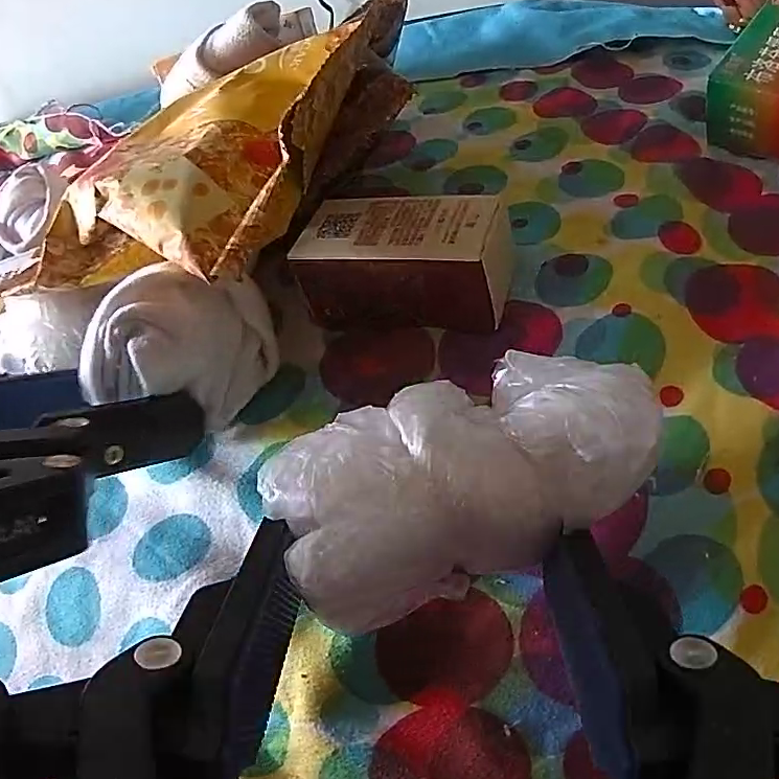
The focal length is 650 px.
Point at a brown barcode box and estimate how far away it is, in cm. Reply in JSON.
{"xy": [373, 262], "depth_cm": 17.8}
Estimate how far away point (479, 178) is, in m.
0.239
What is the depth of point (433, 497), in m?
0.102
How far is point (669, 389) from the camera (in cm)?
15.7
